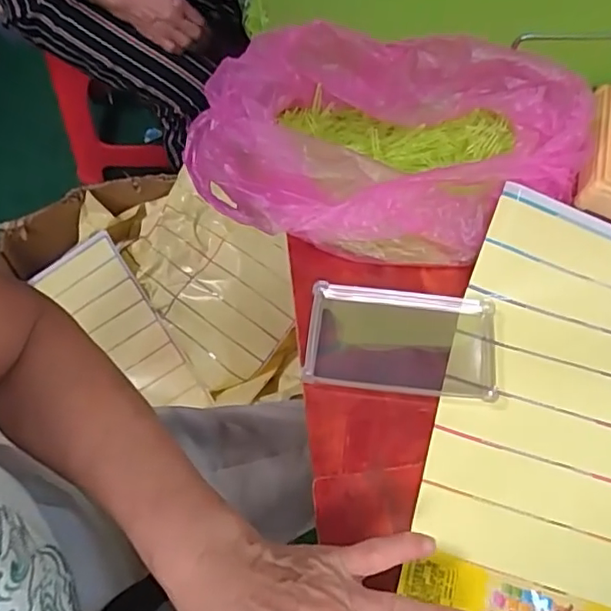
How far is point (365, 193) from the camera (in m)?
0.425
